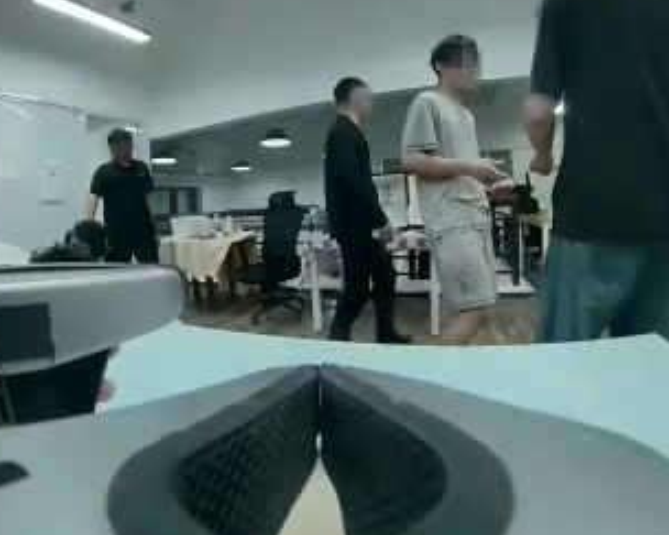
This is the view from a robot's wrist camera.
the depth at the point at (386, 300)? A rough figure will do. Roughly 196 cm.
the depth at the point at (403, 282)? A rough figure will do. Roughly 337 cm.
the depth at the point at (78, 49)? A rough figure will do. Roughly 271 cm.
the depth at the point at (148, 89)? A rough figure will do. Roughly 377 cm.
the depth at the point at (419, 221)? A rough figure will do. Roughly 232 cm.
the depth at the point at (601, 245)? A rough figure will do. Roughly 68 cm.
